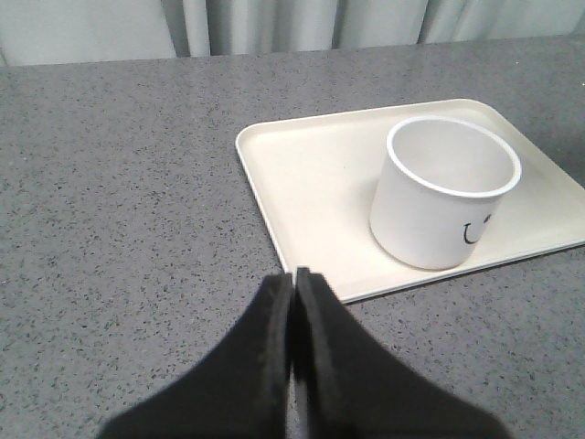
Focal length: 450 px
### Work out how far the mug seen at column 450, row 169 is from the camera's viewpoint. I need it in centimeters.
37.1cm, roughly.

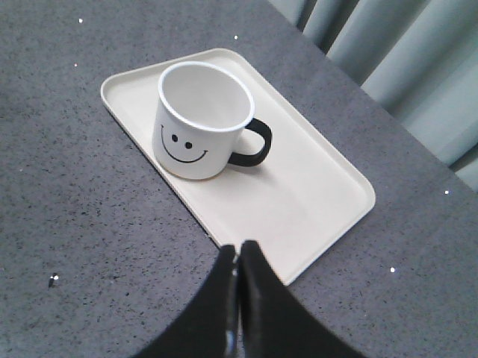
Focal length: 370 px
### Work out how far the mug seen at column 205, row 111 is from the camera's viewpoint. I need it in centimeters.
40.8cm, roughly.

